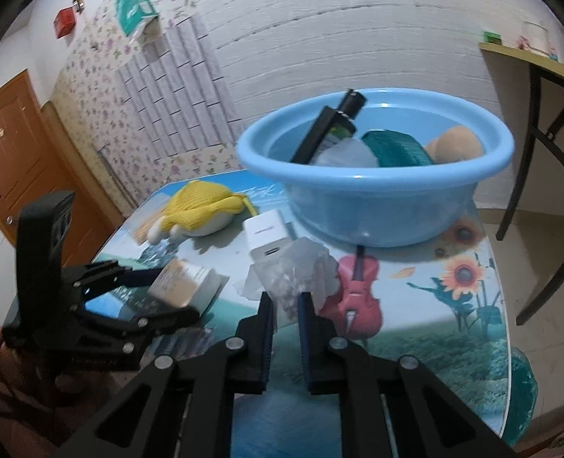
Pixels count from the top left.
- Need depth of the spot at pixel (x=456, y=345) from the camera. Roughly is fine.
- around 10 cm
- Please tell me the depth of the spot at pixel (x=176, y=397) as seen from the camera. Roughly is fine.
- around 6 cm
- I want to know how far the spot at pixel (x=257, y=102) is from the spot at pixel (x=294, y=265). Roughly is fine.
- around 80 cm
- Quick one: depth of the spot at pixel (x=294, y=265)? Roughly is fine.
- around 14 cm
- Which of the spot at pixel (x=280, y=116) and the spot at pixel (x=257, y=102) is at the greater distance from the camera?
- the spot at pixel (x=257, y=102)
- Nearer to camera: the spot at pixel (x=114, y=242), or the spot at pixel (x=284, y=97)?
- the spot at pixel (x=114, y=242)
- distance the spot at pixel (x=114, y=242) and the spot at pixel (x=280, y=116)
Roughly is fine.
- around 38 cm
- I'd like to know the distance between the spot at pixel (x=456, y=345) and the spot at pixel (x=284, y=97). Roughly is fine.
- around 82 cm
